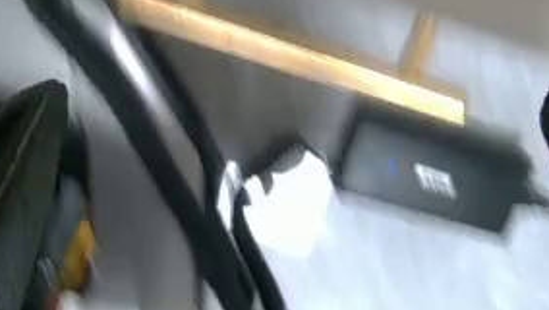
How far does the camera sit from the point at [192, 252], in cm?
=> 53.9 centimetres.
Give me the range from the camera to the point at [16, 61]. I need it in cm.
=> 51.2 centimetres.
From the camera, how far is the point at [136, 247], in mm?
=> 544 millimetres.
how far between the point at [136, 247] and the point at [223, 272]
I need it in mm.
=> 77 millimetres.
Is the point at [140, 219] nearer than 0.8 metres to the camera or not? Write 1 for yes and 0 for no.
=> 1
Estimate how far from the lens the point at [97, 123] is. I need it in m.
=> 0.495 metres.
